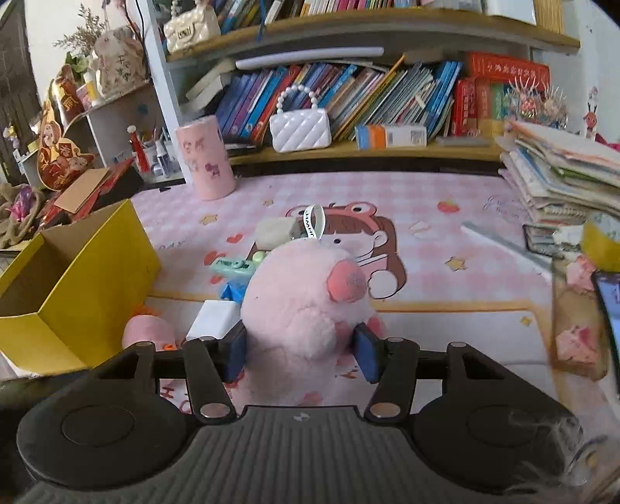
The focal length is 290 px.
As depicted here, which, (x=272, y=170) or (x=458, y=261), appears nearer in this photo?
(x=458, y=261)

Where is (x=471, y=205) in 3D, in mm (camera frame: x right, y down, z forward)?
(278, -85, 404)

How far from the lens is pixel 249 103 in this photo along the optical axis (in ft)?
1.994

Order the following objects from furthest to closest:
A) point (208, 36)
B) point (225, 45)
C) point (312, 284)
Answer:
point (225, 45)
point (208, 36)
point (312, 284)

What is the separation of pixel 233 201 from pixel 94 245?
0.310m

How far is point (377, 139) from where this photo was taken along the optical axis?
0.532 meters

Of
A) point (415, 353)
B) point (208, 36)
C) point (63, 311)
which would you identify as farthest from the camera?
point (208, 36)

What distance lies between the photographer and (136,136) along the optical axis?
64.2 cm

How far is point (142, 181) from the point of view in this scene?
2.570ft

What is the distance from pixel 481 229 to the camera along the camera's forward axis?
13.51 inches

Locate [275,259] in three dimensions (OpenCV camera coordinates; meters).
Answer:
(-0.011, 0.001, 0.129)

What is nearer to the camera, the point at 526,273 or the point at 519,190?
the point at 526,273

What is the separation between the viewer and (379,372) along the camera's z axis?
88mm

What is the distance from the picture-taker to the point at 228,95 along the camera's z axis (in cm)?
60.9

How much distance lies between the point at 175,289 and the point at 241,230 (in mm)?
146

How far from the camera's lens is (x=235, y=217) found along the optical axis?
0.487 meters

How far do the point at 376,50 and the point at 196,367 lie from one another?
0.627 metres

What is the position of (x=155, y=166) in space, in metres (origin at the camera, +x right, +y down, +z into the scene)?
(-0.455, -0.290, 0.801)

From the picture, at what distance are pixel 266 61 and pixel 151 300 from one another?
20.35 inches

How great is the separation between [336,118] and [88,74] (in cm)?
80.2

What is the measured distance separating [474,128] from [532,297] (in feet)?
1.528

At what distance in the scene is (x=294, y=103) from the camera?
565 mm
